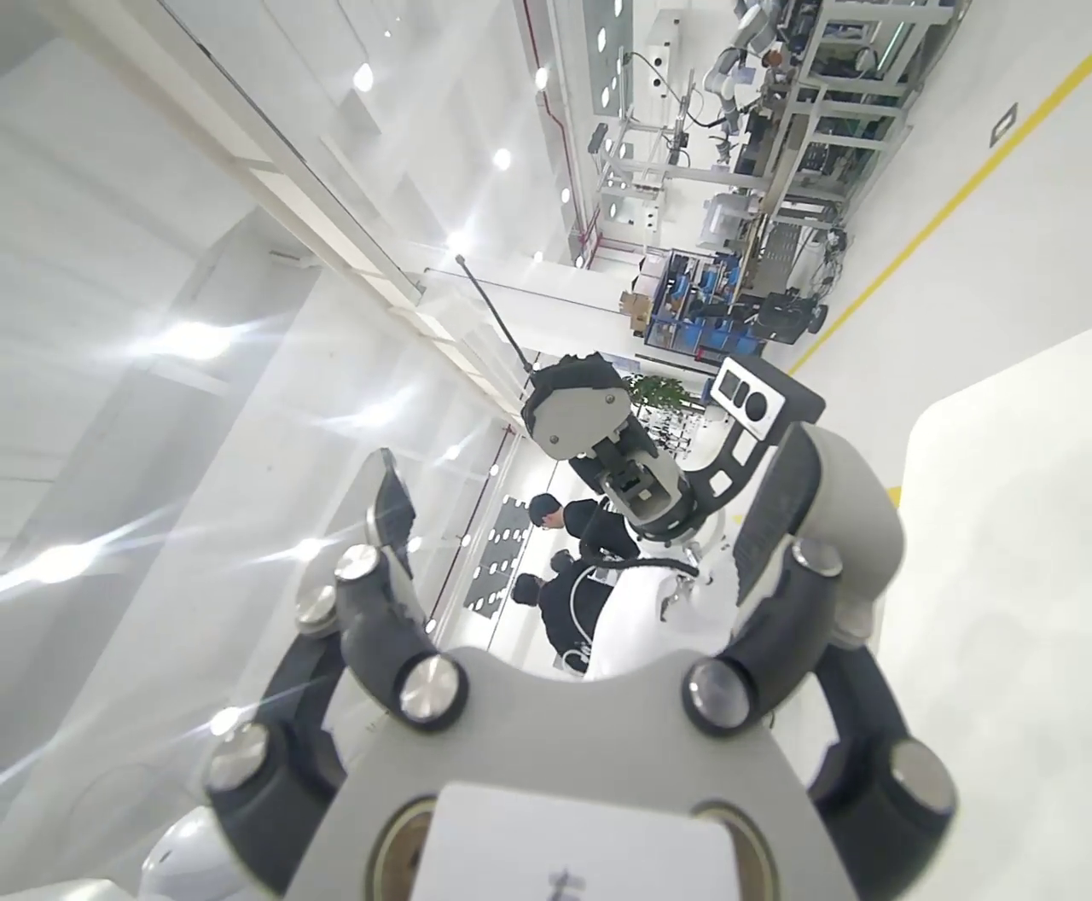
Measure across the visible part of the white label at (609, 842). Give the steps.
Real size ~ 3.6 cm
Opposite edges: (426, 842), (731, 842)
Apparent size = 731 - 426 = 305 px
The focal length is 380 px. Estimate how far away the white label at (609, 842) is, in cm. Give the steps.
Distance from the camera = focal length * real size / apparent size = 380 * 3.6 / 305 = 4.5 cm
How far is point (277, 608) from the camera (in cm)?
485.2
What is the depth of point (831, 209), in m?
3.468
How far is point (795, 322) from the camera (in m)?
3.372
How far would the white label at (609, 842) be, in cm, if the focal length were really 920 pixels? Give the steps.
Distance from the camera = focal length * real size / apparent size = 920 * 3.6 / 305 = 10.9 cm
